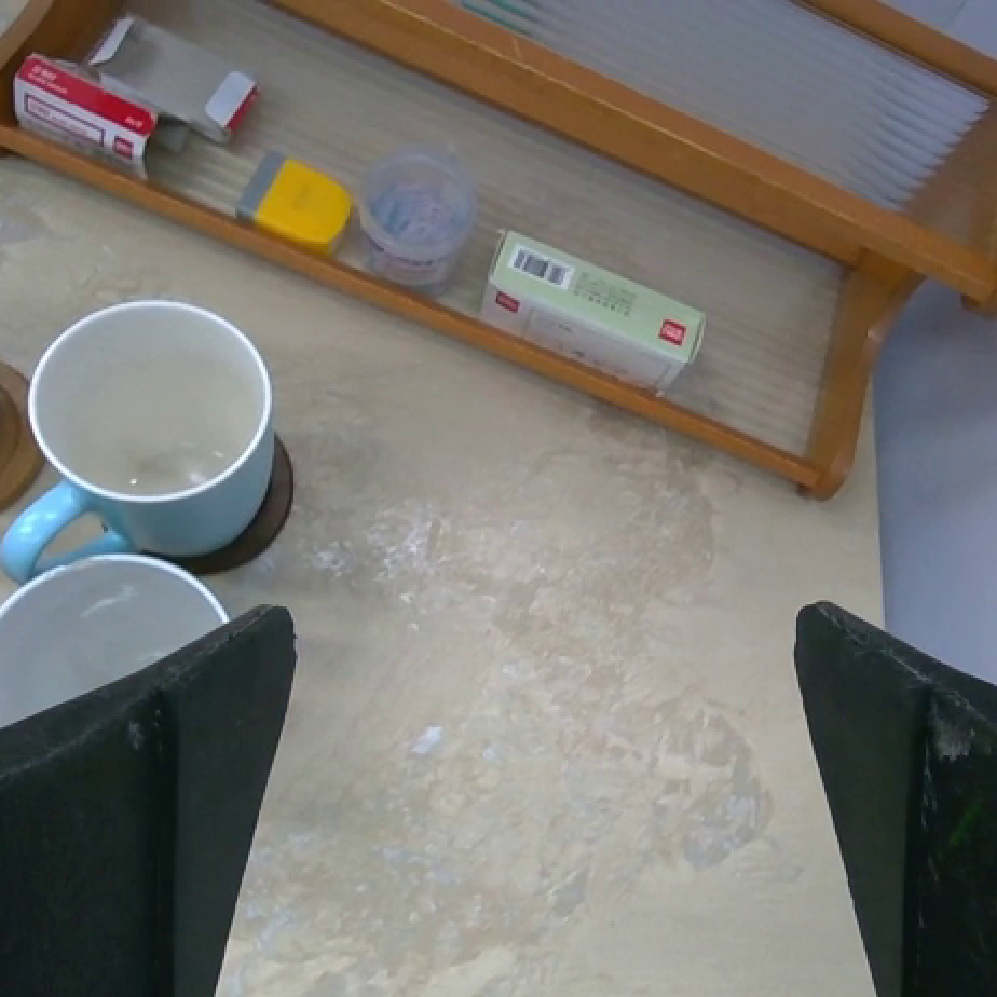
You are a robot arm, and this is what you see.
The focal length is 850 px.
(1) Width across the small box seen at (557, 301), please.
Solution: about 0.047 meters
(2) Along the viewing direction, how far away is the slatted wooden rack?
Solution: about 0.530 meters
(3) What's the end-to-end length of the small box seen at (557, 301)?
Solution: about 0.111 meters
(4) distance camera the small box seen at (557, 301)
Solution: about 0.430 meters
